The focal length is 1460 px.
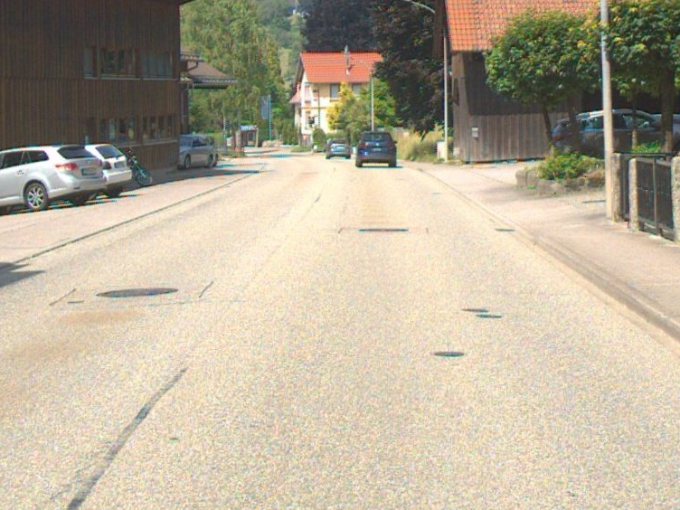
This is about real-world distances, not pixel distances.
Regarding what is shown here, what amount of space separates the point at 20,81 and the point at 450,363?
122ft

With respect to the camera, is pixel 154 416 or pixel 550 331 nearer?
pixel 154 416

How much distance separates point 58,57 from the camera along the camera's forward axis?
158 feet

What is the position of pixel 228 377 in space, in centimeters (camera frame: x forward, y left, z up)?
(934, 71, -73)

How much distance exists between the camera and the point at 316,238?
2147 centimetres

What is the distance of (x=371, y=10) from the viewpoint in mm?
77886

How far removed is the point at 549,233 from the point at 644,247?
4.15 metres

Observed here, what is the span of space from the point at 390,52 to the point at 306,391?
6742 centimetres

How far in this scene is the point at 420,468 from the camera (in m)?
6.89

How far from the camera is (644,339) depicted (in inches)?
443

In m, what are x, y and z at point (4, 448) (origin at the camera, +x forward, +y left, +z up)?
(7.44, 1.67, -0.92)

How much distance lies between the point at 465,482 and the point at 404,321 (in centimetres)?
553

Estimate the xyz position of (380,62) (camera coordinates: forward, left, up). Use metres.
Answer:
(74.83, -2.08, 9.44)

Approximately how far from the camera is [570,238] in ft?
65.5

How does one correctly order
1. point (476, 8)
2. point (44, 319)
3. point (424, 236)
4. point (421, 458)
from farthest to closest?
point (476, 8), point (424, 236), point (44, 319), point (421, 458)

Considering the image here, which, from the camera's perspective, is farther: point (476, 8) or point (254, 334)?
point (476, 8)

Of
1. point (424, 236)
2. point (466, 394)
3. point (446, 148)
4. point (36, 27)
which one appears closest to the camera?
point (466, 394)

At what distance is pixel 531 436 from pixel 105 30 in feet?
152

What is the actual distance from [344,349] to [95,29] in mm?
42344

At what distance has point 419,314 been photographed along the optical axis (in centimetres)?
1261

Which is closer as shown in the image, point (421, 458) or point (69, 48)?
point (421, 458)

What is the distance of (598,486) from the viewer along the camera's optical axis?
662 cm

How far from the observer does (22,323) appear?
41.6ft
